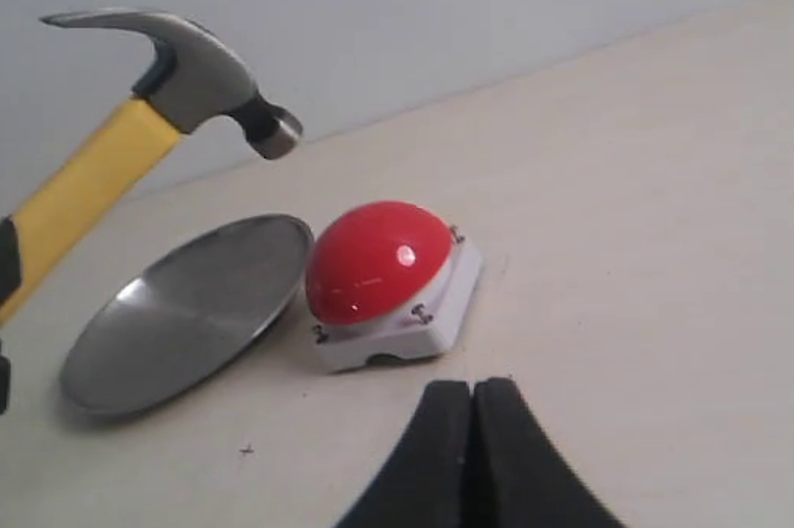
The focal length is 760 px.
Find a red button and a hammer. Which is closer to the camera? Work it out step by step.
Red button: pixel (384, 249), depth ≈ 42.0 cm
Hammer: pixel (198, 81), depth ≈ 37.7 cm
Depths: 37.7 < 42.0
Answer: hammer
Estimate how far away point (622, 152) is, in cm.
52.2
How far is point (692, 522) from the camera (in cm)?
28.6
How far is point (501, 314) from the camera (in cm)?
43.4
